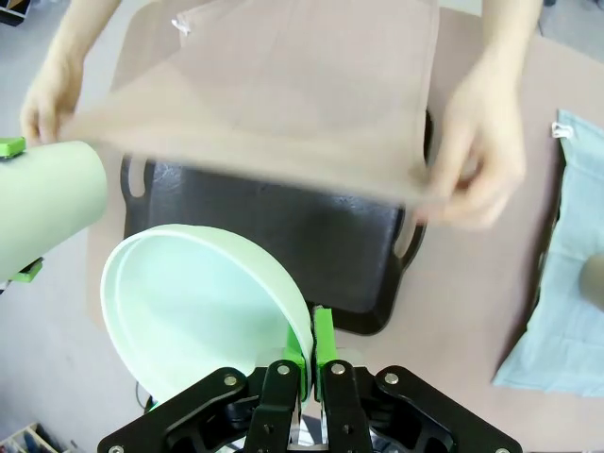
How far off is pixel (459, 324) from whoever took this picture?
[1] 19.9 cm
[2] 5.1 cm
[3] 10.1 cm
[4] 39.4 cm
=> 4
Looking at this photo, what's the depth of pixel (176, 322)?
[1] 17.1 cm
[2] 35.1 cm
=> 1
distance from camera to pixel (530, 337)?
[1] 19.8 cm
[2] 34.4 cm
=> 2
